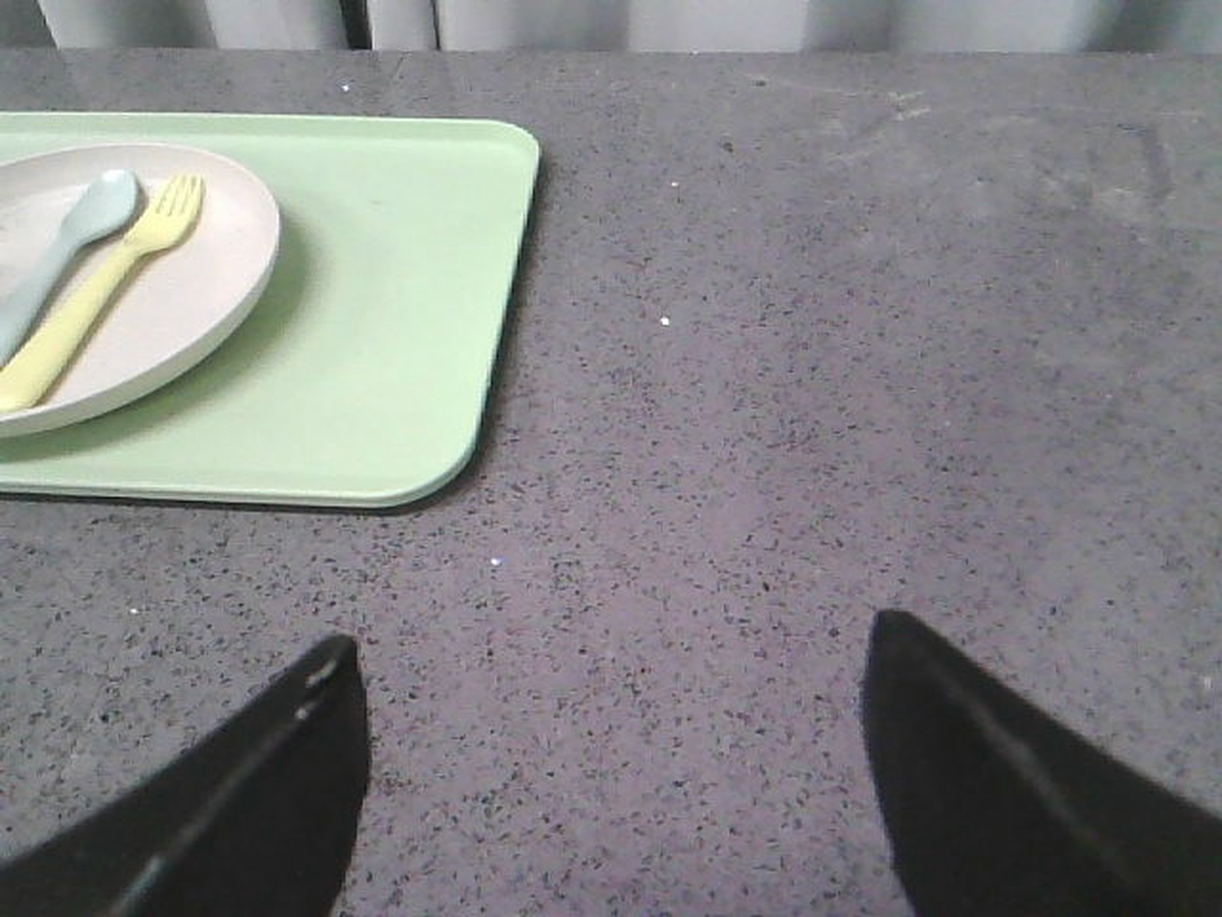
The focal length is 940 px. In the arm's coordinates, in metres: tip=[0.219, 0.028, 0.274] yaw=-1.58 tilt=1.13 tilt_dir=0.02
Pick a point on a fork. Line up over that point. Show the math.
Fork: at (167, 220)
Where the gripper would land: below the image
Offset right in the image ~ -0.230 m
Offset up in the image ~ 0.343 m
Image right, in the arm's axes = (cos(yaw), sin(yaw)) = (cos(-1.58), sin(-1.58)) = (-0.009, -1.000)
Image up, in the arm's axes = (-sin(yaw), cos(yaw)) = (1.000, -0.009)
Move = offset right * image right + offset up * image up = -0.230 * (-0.009, -1.000) + 0.343 * (1.000, -0.009) = (0.345, 0.227) m
Goal = tip + move = (0.219, 0.028) + (0.345, 0.227) = (0.564, 0.255) m
Length of the move = sqrt(0.345**2 + 0.227**2) = 0.413 m
Lined up to begin with (within 0.02 m)? 0.413 >= 0.02, so no
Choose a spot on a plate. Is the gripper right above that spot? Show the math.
Plate: at (193, 295)
Where the gripper would land: below the image
Offset right in the image ~ -0.205 m
Offset up in the image ~ 0.290 m
Image right, in the arm's axes = (cos(yaw), sin(yaw)) = (cos(-1.58), sin(-1.58)) = (-0.009, -1.000)
Image up, in the arm's axes = (-sin(yaw), cos(yaw)) = (1.000, -0.009)
Move = offset right * image right + offset up * image up = -0.205 * (-0.009, -1.000) + 0.290 * (1.000, -0.009) = (0.292, 0.202) m
Goal = tip + move = (0.219, 0.028) + (0.292, 0.202) = (0.511, 0.230) m
Length of the move = sqrt(0.292**2 + 0.202**2) = 0.355 m
Lined up (within 0.02 m)? 0.355 >= 0.02, so no
